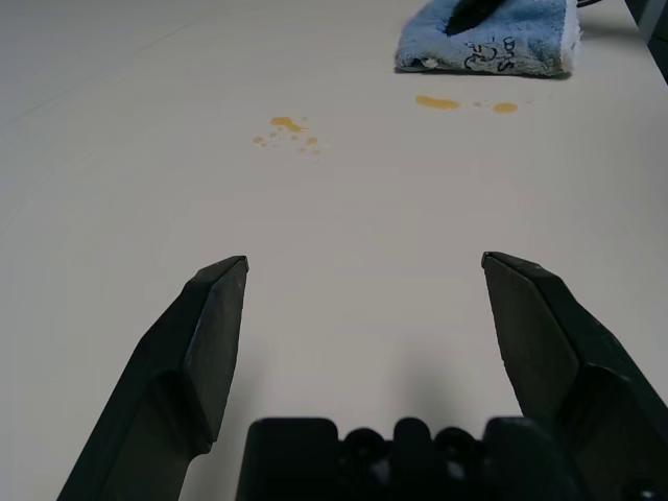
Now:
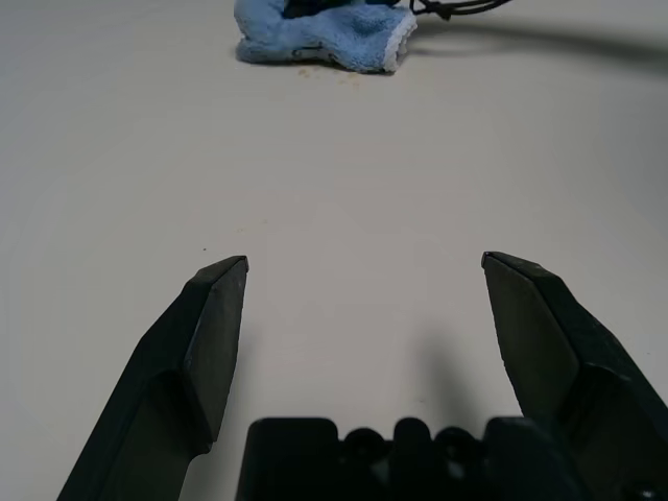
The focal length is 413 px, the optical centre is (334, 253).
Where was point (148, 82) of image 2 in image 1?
[118, 121]
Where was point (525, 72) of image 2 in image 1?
[489, 89]
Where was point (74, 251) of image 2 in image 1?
[46, 298]
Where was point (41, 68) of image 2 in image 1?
[5, 113]
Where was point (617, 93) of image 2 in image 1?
[577, 104]
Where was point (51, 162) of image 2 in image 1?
[19, 208]
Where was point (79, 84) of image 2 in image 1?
[46, 127]
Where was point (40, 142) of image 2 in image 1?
[6, 188]
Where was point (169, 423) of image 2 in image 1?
on the gripper
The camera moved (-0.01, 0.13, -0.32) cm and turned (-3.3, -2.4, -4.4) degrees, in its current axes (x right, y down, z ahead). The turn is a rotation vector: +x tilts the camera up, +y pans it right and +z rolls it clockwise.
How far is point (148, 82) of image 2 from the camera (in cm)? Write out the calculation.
In image 1: (118, 121)
Lens distortion: small
Without the rotation = (118, 121) rotated by (3.3, 2.4, 4.4) degrees = (147, 82)
Shift in x = 147 - 148 = -1 px, too small to triangulate
Depth by eye ≈ 37.1 cm
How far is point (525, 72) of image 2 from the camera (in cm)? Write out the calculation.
In image 1: (489, 89)
Lens distortion: small
Without the rotation = (489, 89) rotated by (3.3, 2.4, 4.4) degrees = (527, 71)
Shift in x = 527 - 525 = 2 px, too small to triangulate
Depth by eye ≈ 35.7 cm
